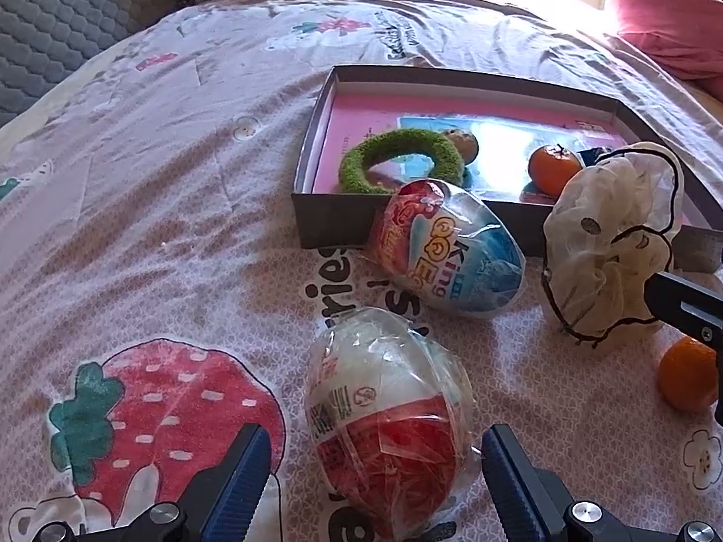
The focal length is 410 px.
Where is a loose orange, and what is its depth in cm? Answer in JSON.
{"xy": [685, 377], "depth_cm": 14.8}
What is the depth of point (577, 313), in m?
0.166
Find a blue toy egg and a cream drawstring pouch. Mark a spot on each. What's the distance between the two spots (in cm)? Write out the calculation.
Blue toy egg: at (453, 254), depth ~ 15.7 cm
Cream drawstring pouch: at (613, 247), depth ~ 16.9 cm
Difference in the image plane ~ 8.2 cm
Depth difference = 16.9 - 15.7 = 1.2 cm
Total distance = sqrt(difference in the image plane**2 + depth difference**2) = sqrt(8.2**2 + 1.2**2) = 8.3 cm
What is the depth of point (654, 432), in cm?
15.4
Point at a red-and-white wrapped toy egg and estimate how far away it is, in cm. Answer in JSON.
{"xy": [386, 420], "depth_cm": 10.9}
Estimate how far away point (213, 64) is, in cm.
40.5
